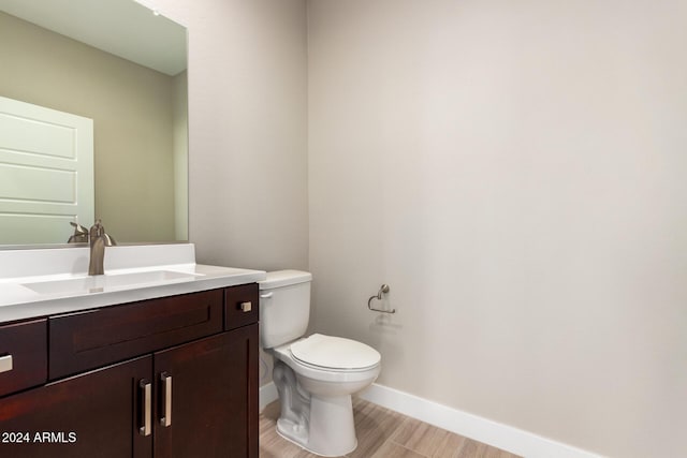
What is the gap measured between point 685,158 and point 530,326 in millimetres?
879

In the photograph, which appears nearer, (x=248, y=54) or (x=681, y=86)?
(x=681, y=86)

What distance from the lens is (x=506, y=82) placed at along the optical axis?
63.1 inches

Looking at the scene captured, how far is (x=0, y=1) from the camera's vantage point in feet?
3.73

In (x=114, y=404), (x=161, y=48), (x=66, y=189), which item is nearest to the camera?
(x=114, y=404)

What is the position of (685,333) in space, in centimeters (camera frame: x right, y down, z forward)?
(129, 39, 127)

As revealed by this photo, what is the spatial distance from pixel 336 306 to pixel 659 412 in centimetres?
155

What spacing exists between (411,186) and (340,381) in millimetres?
1062

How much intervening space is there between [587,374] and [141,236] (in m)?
2.00

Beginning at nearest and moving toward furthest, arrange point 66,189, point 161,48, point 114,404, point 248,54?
point 114,404 → point 66,189 → point 161,48 → point 248,54

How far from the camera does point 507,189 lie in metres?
1.61

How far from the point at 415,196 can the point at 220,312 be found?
118 cm

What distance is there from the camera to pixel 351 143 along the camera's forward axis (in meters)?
2.09

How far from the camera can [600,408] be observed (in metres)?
1.41

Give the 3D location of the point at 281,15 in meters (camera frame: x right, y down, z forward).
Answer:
(-0.38, -1.31, 2.08)

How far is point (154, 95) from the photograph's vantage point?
5.03 feet

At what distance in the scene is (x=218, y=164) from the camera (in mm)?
1722

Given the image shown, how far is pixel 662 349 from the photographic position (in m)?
1.31

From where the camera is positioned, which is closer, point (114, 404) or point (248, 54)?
point (114, 404)

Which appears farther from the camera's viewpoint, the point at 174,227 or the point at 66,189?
the point at 174,227

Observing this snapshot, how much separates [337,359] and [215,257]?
785mm

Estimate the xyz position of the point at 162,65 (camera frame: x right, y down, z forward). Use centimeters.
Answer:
(-83, -75, 154)

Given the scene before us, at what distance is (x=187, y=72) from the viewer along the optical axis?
159 centimetres
